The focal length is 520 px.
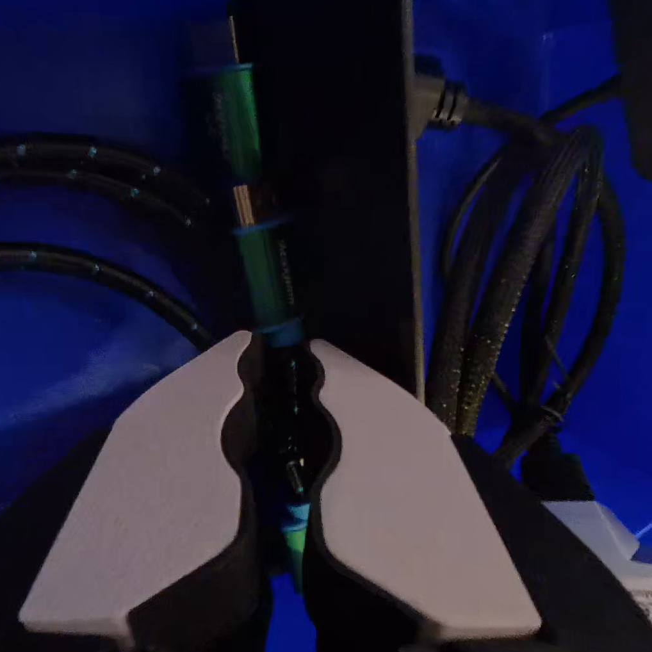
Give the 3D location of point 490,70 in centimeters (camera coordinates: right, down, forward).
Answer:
(5.4, -8.6, 19.6)

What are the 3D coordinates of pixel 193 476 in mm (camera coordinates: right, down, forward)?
(-22, 25, 80)

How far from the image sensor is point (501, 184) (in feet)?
0.490

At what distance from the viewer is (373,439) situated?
0.301 feet

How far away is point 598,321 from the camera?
0.208 metres

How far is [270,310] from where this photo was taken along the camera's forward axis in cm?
13.1

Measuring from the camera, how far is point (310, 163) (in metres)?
0.117

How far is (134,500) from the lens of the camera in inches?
2.91

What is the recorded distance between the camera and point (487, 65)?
0.639ft

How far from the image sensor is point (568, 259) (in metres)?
0.195

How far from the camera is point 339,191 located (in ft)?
0.364
